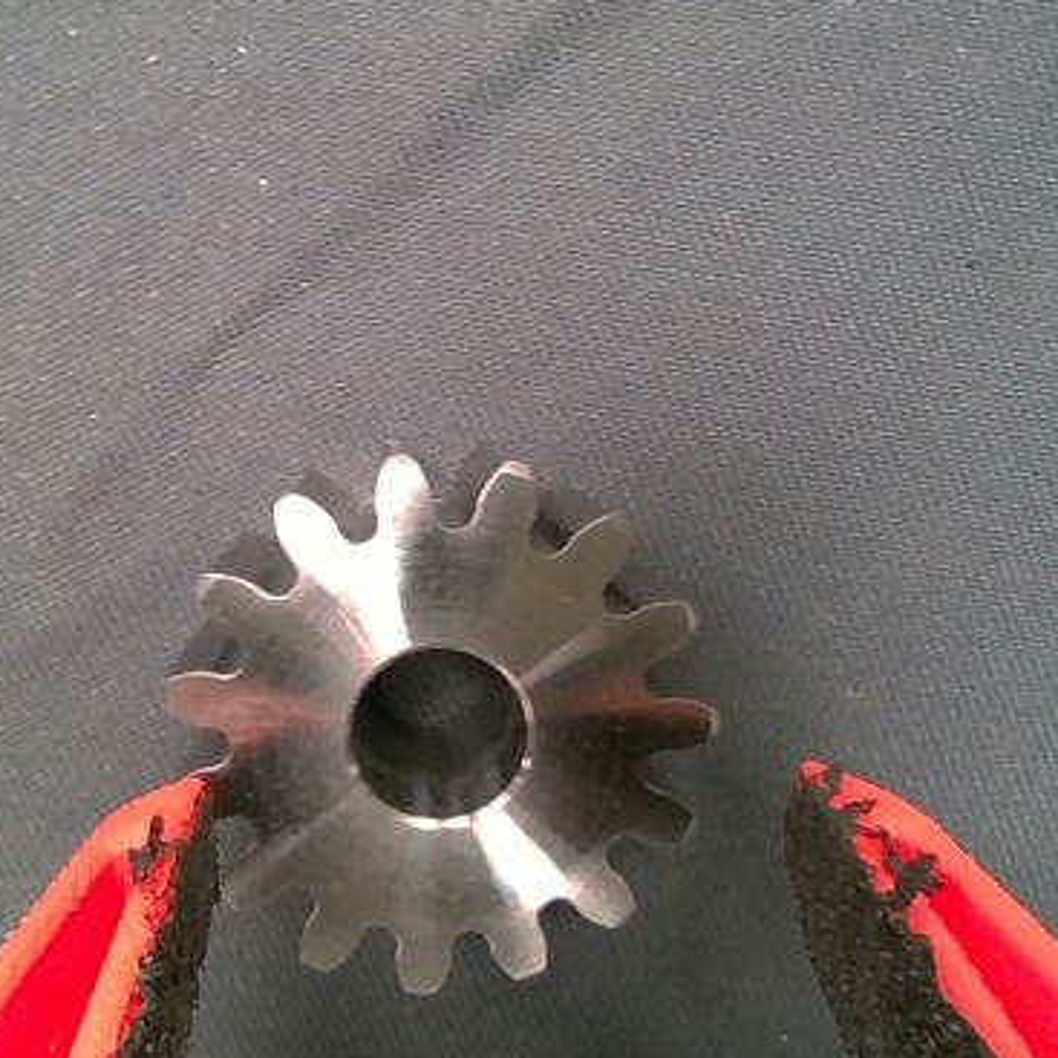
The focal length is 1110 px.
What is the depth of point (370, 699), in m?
0.109
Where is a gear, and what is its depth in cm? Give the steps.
Position in the image: (436, 713)
Edge pixels: (376, 489), (528, 973)
Apparent size = √((528 - 376)² + (973 - 489)²) = 507 px
Physical size ≈ 4.7 cm
Depth = focal length × physical size / apparent size = 1110 × 4.7 / 507 = 10.3 cm
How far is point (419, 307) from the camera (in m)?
0.121
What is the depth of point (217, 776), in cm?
10.0
